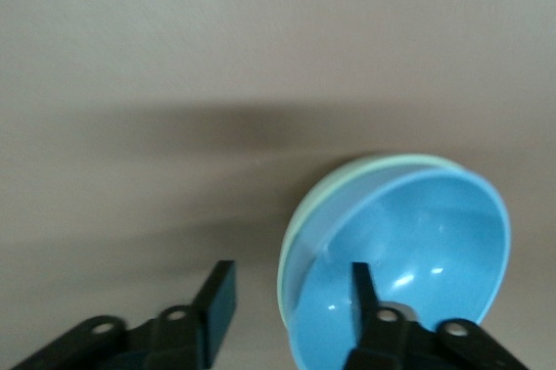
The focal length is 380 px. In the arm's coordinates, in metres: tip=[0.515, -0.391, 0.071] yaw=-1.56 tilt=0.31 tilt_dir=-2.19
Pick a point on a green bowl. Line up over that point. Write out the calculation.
Green bowl: pixel (392, 161)
Going straight down, the gripper lands at: (267, 205)
Gap right in the image ≈ 0.070 m
Gap up in the image ≈ 0.031 m
Image right, in the arm's axes = (cos(yaw), sin(yaw)) = (cos(-1.56), sin(-1.56)) = (0.011, -1.000)
Image up, in the arm's axes = (-sin(yaw), cos(yaw)) = (1.000, 0.011)
Move = gap right * image right + gap up * image up = 0.070 * (0.011, -1.000) + 0.031 * (1.000, 0.011) = (0.032, -0.070) m
Target = tip + move = (0.515, -0.391) + (0.032, -0.070) = (0.547, -0.461) m
Distance to move = sqrt(0.032^2 + (-0.070)^2) = 0.077 m
Already lined up (within 0.02 m)? 0.077 >= 0.02, so no
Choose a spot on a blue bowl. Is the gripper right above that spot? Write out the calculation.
Blue bowl: pixel (421, 243)
Going straight down, the gripper lands at: (267, 205)
Gap right in the image ≈ 0.094 m
Gap up in the image ≈ -0.026 m
Image right, in the arm's axes = (cos(yaw), sin(yaw)) = (cos(-1.56), sin(-1.56)) = (0.011, -1.000)
Image up, in the arm's axes = (-sin(yaw), cos(yaw)) = (1.000, 0.011)
Move = gap right * image right + gap up * image up = 0.094 * (0.011, -1.000) + (-0.026) * (1.000, 0.011) = (-0.025, -0.094) m
Target = tip + move = (0.515, -0.391) + (-0.025, -0.094) = (0.490, -0.485) m
Distance to move = sqrt((-0.025)^2 + (-0.094)^2) = 0.097 m
Lined up (within 0.02 m)? 0.097 >= 0.02, so no
